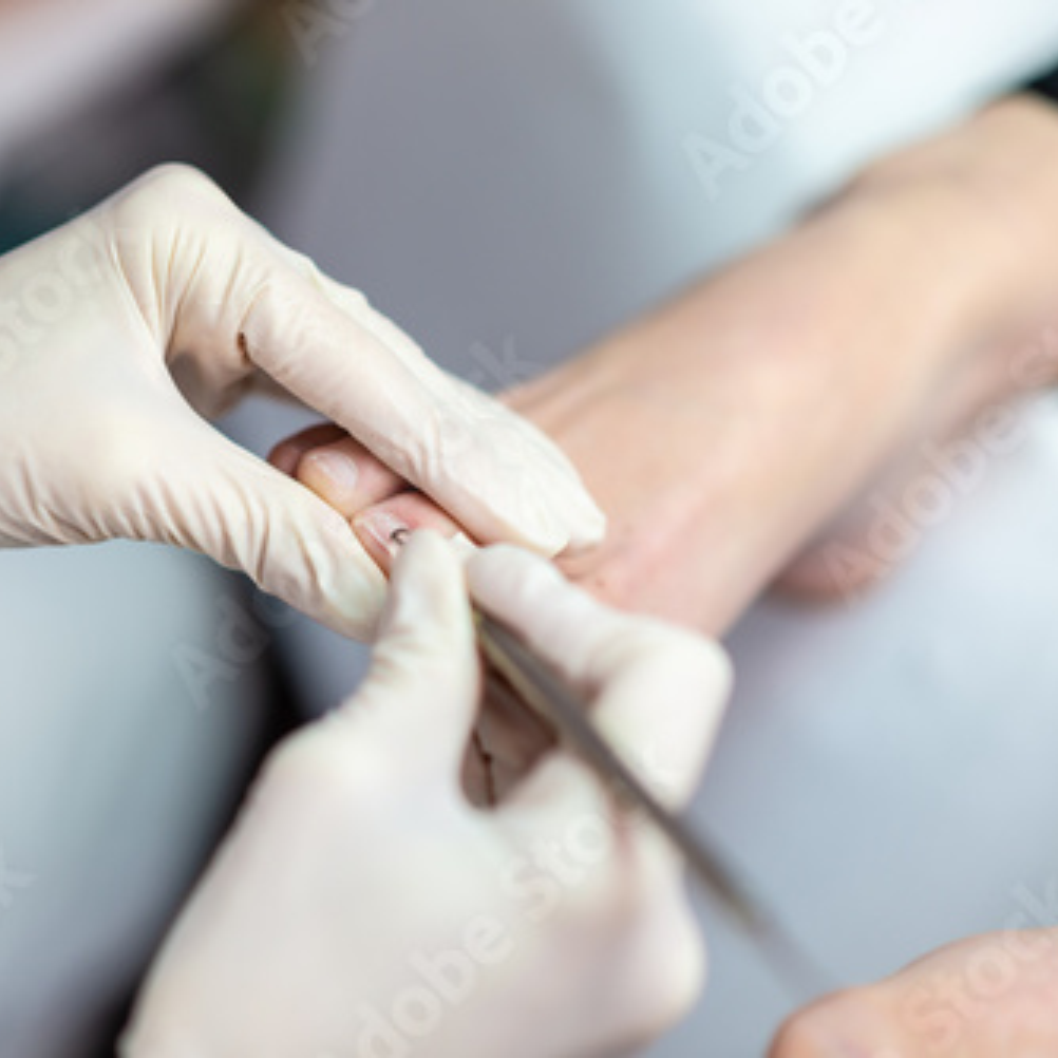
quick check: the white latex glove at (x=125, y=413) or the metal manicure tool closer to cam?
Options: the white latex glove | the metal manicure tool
the metal manicure tool
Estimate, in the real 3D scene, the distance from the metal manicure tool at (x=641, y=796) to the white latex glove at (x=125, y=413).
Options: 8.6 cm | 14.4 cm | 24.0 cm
14.4 cm
